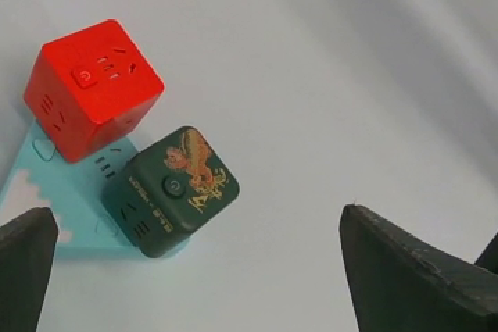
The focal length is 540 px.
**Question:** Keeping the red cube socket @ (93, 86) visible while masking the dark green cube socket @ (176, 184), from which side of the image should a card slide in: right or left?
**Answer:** right

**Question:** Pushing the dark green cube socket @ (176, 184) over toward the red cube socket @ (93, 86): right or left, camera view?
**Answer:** left

